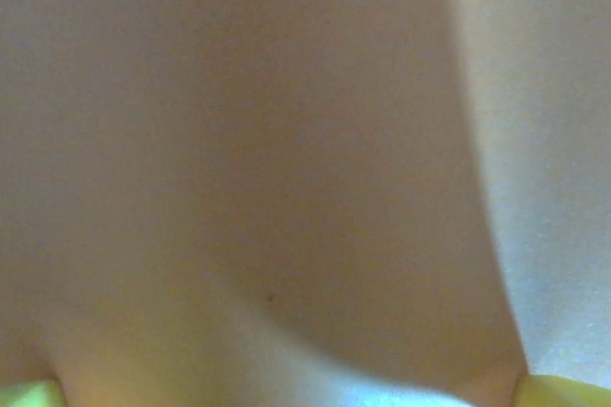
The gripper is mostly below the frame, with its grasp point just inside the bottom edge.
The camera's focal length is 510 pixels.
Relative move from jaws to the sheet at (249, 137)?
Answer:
0.6 centimetres to the left / 5.1 centimetres up / 0.1 centimetres forward.
